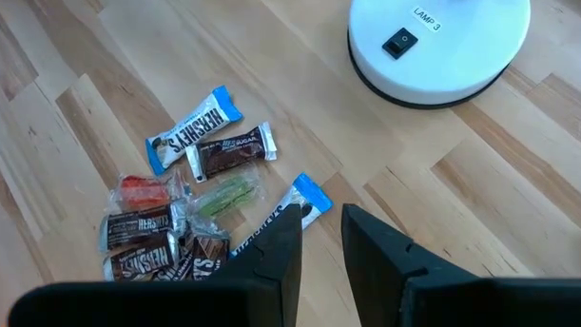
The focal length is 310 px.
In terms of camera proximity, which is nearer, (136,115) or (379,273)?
(379,273)

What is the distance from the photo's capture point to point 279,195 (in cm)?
25.1

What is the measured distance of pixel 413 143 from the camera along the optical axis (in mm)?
236

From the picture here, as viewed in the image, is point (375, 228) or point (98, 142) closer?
point (375, 228)

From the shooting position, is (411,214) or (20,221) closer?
(411,214)

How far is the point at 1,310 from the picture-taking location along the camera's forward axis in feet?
0.944

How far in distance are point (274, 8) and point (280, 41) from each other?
0.036 metres

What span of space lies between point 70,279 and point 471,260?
13.14 inches

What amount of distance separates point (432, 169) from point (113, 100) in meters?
0.299

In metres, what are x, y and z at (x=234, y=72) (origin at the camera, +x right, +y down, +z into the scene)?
(-0.051, -0.083, 0.281)

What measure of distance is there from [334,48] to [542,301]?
0.846 ft

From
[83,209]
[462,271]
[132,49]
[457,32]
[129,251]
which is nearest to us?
[462,271]

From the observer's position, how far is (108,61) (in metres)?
0.315

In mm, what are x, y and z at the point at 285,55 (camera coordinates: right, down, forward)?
(-4, -96, 273)

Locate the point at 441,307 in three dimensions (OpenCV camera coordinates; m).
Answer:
(0.023, 0.022, 0.046)

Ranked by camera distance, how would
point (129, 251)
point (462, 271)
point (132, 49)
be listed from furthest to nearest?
point (132, 49)
point (129, 251)
point (462, 271)

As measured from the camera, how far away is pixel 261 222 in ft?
0.821

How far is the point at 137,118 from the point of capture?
0.968 feet

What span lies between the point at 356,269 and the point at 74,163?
12.38 inches

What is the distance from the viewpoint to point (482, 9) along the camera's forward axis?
21.3 cm

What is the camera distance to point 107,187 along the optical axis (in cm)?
28.8

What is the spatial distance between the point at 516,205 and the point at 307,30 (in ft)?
0.707

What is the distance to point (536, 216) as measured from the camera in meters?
0.209
